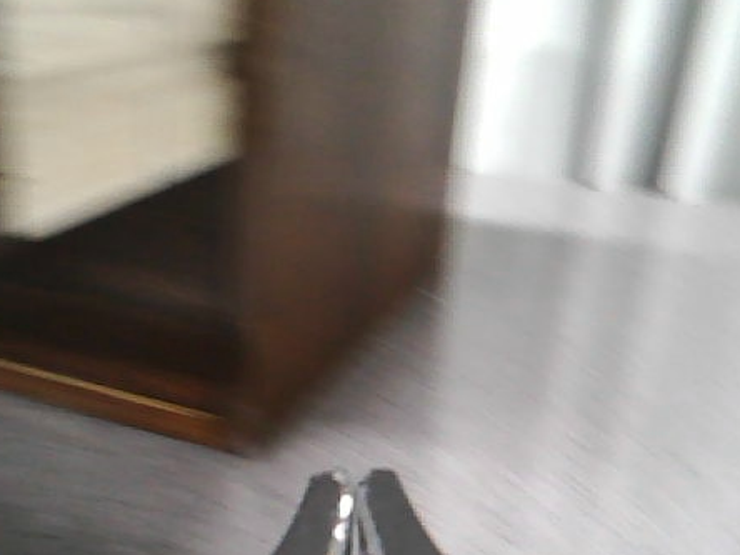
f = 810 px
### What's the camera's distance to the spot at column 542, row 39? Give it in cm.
About 69.8 centimetres from the camera.

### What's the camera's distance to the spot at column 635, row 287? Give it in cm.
About 48.9 centimetres from the camera.

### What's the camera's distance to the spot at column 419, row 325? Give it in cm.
About 41.9 centimetres from the camera.

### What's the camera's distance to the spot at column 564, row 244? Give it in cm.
About 56.3 centimetres from the camera.

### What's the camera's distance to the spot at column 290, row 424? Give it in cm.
About 32.2 centimetres from the camera.

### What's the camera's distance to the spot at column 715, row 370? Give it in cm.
About 38.8 centimetres from the camera.

